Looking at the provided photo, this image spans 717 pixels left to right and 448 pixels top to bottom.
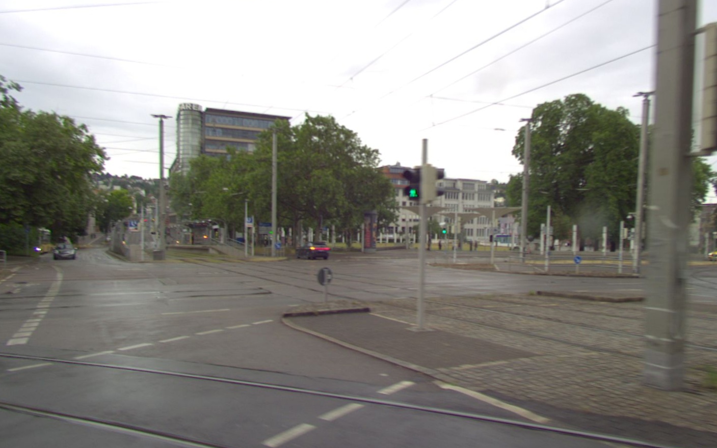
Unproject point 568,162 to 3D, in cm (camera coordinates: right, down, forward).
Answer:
(2959, -847, 7106)

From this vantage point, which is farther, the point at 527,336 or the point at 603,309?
the point at 603,309

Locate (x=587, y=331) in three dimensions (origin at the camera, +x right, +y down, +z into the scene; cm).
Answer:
(390, 177, 843)

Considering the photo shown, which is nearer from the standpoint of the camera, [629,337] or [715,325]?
[629,337]

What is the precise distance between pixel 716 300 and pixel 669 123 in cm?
1197

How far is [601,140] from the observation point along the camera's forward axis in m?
68.9

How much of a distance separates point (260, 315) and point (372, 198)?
140ft

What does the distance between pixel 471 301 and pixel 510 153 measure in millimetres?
68566

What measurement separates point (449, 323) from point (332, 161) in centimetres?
4526

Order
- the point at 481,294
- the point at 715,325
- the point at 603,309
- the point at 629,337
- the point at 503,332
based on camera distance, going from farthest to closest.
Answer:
the point at 481,294
the point at 603,309
the point at 715,325
the point at 503,332
the point at 629,337

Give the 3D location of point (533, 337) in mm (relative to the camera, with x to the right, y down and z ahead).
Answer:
(2804, 1755, 7944)

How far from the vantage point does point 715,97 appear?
15.0ft

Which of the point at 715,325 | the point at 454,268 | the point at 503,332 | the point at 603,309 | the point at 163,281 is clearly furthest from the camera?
the point at 454,268

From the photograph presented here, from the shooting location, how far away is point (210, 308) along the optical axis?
12864 millimetres

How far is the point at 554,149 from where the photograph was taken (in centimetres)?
7471

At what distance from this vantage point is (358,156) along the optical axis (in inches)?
2347

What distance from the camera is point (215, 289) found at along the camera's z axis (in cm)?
1796

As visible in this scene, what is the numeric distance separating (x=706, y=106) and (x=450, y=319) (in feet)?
20.8

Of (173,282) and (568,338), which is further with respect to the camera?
(173,282)

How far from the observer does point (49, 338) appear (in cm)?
846

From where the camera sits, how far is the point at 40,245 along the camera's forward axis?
197 ft

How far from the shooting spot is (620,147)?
68423 mm

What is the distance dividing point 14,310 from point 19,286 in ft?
26.2
